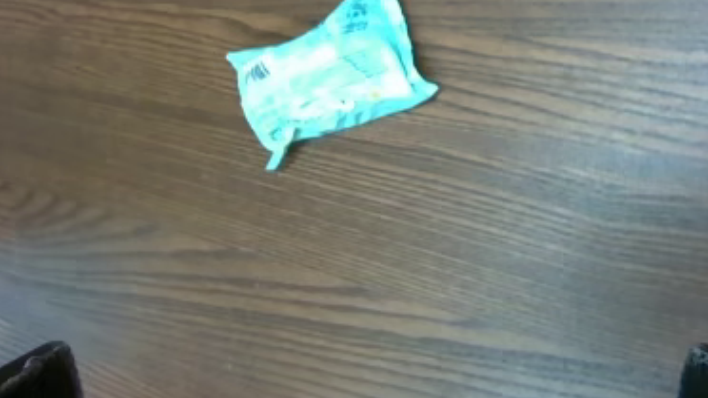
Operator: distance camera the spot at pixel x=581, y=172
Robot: 33 cm
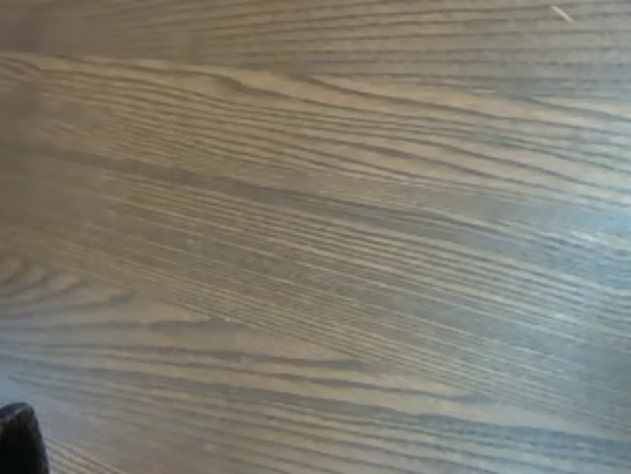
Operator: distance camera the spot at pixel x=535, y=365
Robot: 35 cm
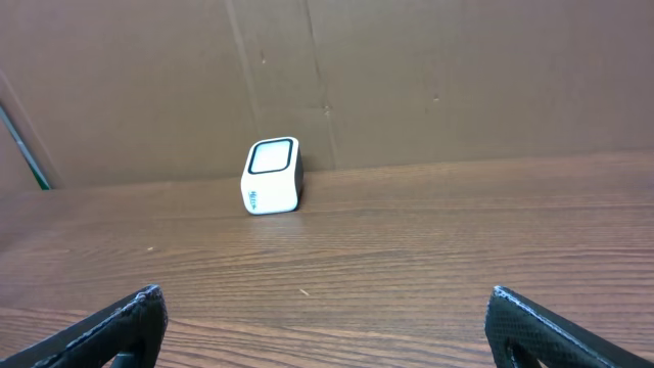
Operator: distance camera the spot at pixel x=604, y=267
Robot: 32 cm
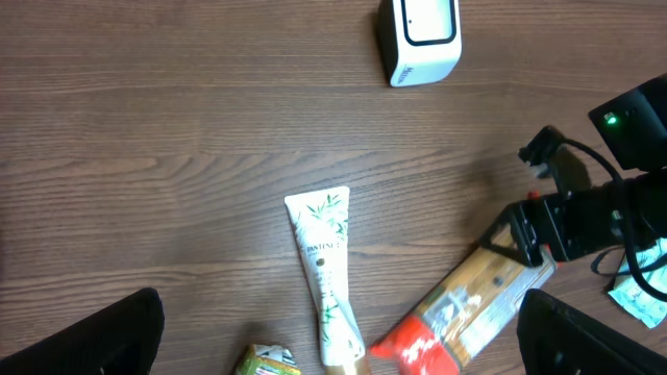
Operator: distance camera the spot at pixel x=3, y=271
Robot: 34 cm
